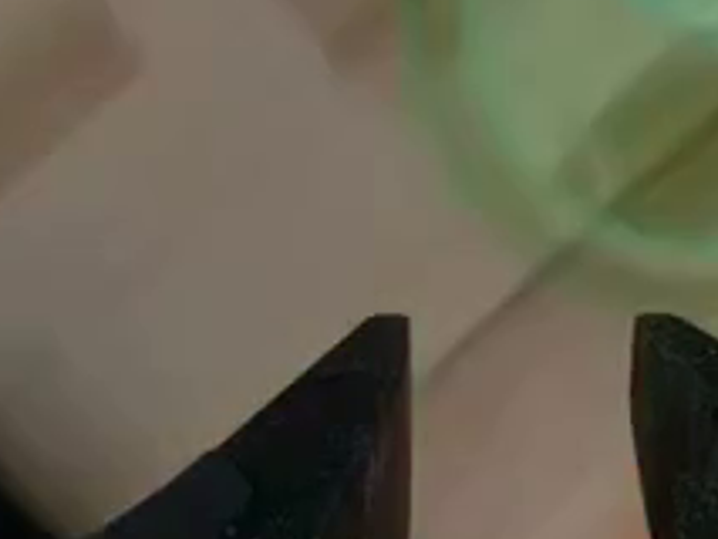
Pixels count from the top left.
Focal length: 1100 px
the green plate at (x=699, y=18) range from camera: 9.6 inches
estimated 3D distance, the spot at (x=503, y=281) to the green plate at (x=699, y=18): 3.0 inches
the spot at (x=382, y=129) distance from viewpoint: 9.4 inches
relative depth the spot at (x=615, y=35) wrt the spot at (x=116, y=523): 6.9 inches
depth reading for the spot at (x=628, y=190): 9.8 inches
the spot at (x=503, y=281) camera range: 9.7 inches
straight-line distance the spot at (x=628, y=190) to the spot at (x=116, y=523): 7.9 inches
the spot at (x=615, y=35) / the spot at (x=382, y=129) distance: 2.3 inches
